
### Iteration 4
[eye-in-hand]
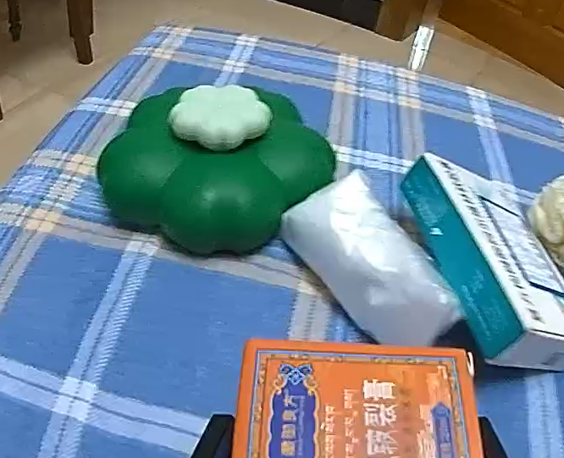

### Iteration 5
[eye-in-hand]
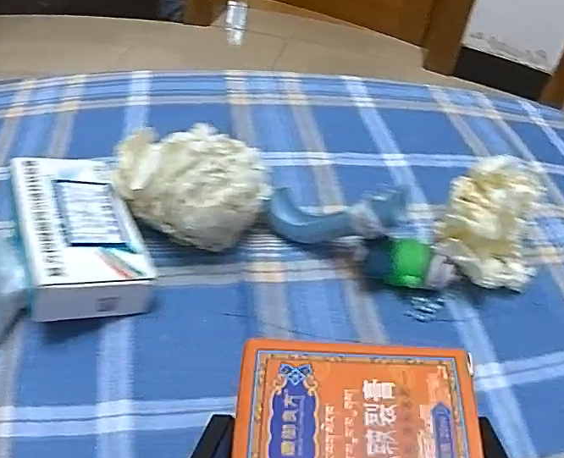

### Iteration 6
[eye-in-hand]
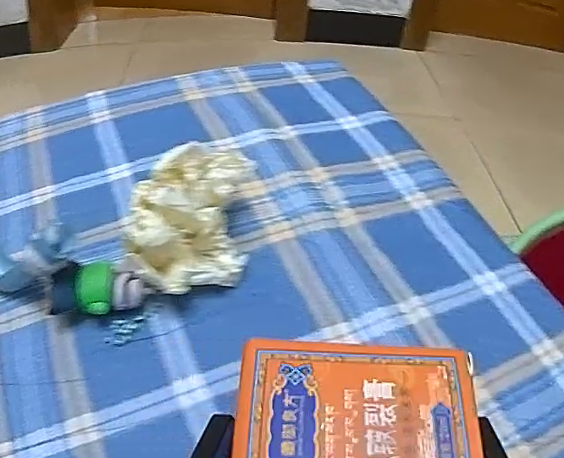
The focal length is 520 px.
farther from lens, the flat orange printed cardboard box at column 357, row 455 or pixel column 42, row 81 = pixel column 42, row 81
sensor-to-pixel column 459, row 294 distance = 24 cm
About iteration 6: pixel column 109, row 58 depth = 161 cm
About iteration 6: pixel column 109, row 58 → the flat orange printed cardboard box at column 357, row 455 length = 175 cm
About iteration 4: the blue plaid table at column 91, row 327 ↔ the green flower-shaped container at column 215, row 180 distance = 7 cm
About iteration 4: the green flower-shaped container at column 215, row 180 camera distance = 18 cm
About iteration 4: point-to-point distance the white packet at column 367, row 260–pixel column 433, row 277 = 2 cm
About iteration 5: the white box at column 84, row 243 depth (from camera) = 20 cm
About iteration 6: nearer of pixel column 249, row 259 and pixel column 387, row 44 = pixel column 249, row 259
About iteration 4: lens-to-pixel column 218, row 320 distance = 17 cm
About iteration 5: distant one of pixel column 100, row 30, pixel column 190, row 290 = pixel column 100, row 30
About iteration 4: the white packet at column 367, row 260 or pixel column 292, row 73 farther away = pixel column 292, row 73
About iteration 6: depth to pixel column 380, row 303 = 23 cm
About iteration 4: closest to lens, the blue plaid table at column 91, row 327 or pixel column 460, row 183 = the blue plaid table at column 91, row 327
